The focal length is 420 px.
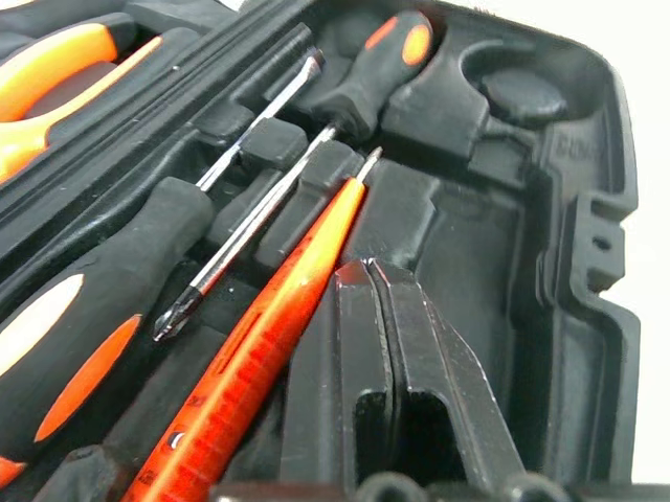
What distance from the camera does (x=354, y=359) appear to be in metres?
0.060

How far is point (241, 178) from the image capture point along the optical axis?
13.3cm

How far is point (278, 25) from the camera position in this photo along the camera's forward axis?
170 mm

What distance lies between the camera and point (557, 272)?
0.110 metres

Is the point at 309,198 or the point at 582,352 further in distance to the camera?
the point at 309,198

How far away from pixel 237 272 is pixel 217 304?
1.1cm

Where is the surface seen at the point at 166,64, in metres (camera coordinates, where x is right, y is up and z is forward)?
(-0.060, 0.067, 0.148)

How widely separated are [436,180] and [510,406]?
67 mm

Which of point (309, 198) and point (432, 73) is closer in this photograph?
point (309, 198)

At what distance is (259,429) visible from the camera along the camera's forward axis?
0.280ft

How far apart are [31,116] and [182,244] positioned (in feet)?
0.255

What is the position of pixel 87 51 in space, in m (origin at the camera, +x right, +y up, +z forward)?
(-0.094, 0.076, 0.157)

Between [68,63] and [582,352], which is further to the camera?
[68,63]

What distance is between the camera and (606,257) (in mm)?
108

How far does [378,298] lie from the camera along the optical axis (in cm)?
7.7

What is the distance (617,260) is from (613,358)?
0.028m

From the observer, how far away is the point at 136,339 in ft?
0.336
